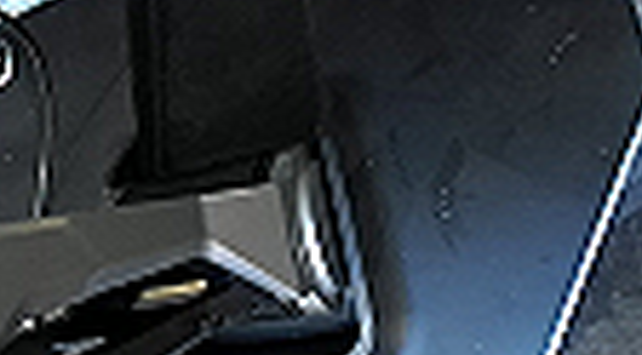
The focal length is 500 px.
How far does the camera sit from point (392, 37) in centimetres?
41.4

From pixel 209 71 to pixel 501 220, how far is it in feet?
0.997

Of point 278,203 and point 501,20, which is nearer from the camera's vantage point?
point 278,203

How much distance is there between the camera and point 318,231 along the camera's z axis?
13.37 inches

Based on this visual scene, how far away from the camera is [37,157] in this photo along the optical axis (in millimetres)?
513

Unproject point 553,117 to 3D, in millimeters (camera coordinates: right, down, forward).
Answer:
(166, -44, 376)

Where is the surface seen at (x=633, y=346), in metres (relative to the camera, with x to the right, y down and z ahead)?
(0.373, 0.203, 0.642)

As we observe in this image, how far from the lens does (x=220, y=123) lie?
0.481 m

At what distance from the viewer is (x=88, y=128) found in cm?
49.5

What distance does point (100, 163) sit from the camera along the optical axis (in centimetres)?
48.5

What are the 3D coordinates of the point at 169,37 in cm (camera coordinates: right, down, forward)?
(-16.4, -15.1, 52.2)

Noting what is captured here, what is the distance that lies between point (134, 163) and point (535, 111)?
1.142ft

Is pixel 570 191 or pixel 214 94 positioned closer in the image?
pixel 570 191

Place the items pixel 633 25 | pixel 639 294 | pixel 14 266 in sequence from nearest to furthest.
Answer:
pixel 14 266, pixel 633 25, pixel 639 294

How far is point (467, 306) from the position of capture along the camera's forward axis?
1.235 ft

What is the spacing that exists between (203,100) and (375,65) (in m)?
0.180

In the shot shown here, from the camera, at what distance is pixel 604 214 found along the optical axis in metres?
0.360

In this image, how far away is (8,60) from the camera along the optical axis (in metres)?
0.526

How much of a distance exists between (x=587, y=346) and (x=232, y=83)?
21.28 inches

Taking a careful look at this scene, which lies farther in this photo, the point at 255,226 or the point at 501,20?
the point at 501,20

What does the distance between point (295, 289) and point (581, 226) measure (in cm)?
20.6

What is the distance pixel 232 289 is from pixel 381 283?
153 mm

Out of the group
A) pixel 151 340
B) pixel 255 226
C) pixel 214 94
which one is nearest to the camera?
pixel 151 340
